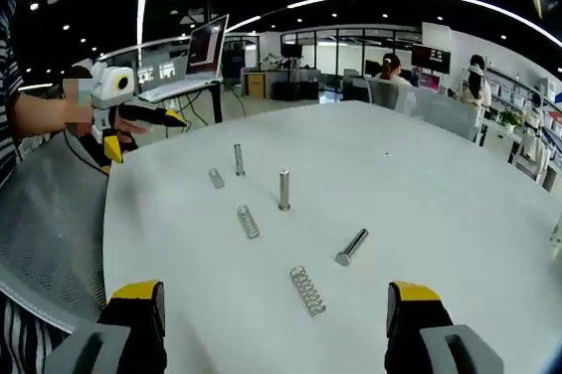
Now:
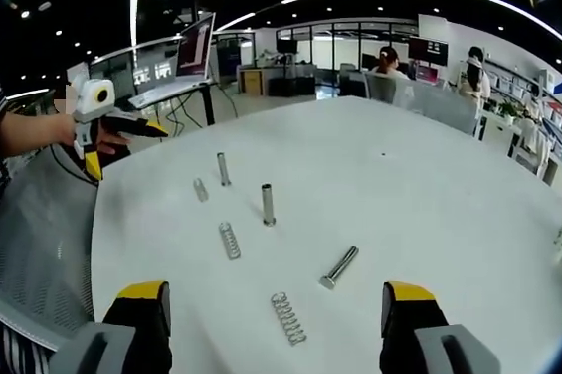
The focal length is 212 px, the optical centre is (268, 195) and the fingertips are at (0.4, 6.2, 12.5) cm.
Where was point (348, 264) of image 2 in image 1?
[360, 244]
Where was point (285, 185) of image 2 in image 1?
[298, 176]
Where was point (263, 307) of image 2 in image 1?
[281, 283]
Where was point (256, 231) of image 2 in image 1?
[272, 215]
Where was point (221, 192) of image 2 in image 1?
[236, 181]
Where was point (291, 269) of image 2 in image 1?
[308, 247]
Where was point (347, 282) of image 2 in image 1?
[359, 261]
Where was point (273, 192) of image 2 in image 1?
[288, 180]
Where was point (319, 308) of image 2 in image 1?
[336, 282]
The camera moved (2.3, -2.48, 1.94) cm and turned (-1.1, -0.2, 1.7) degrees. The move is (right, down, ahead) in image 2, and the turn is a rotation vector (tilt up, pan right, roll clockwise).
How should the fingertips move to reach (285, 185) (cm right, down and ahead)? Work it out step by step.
Match in image 1: (298, 176)
Lens distortion: small
Corrected for the turn = (298, 176) rotated by (1.1, 0.2, -1.7) degrees = (298, 171)
Shift in y = 171 − 185 = -14 px
Pixels from centre = 171 − 195 = -24 px
Depth = (focal length × move down − pixels from centre × move ahead) / shift = (212 × (-2.48) − (-24) × 1.94) / (-14) = (-525.76 − (-46.56)) / (-14) = -479.2 / (-14) = 34.2 cm
Right of the camera ≈ 2.9 cm
Down from the camera ≈ -1.6 cm
Offset = (right, down, depth) − fingertips = (2.9, -1.6, 34.2) − (0.4, 6.2, 12.5) = (2.5, -7.8, 21.7) cm
Between the fingers? no
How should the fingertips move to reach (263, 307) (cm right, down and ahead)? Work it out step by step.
Match in image 1: (281, 283)
Lens distortion: too large to triangulate
Estimated depth ≈ 18.1 cm
Right of the camera ≈ -0.5 cm
Down from the camera ≈ 10.7 cm
Offset = (right, down, depth) − fingertips = (-0.5, 10.7, 18.1) − (0.4, 6.2, 12.5) = (-0.9, 4.5, 5.6) cm
Between the fingers? no
